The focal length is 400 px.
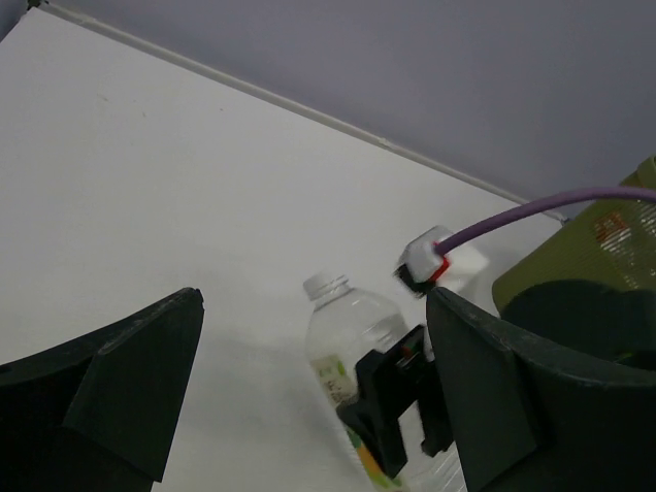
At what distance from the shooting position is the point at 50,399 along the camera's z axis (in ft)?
0.230

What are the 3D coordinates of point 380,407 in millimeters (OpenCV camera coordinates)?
(33, 103, 255)

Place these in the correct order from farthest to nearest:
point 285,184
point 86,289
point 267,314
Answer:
point 285,184, point 267,314, point 86,289

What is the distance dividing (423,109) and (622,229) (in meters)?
0.401

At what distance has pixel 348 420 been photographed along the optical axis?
289mm

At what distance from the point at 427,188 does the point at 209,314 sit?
491 millimetres

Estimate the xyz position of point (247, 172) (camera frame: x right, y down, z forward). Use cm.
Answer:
(-11.6, -10.5, 58.2)

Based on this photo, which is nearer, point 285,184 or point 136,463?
point 136,463

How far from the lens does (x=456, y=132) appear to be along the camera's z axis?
80.6 centimetres

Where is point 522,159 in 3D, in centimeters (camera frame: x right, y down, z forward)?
(41.7, -18.6, 85.9)

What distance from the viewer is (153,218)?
0.476 m

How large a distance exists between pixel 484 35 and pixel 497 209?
1.129 feet

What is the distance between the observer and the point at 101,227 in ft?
1.451

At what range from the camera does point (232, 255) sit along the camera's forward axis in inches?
19.56

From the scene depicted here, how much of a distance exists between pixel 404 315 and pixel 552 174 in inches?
22.52

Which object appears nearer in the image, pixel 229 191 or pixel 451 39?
pixel 229 191

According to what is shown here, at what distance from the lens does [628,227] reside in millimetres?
495

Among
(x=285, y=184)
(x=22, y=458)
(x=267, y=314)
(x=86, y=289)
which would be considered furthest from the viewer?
(x=285, y=184)

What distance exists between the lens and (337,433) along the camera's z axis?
0.435m

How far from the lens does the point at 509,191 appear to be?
93.5 centimetres

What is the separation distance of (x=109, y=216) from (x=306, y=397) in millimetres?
300

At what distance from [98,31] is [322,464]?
0.679m

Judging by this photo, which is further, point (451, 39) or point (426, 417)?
point (451, 39)
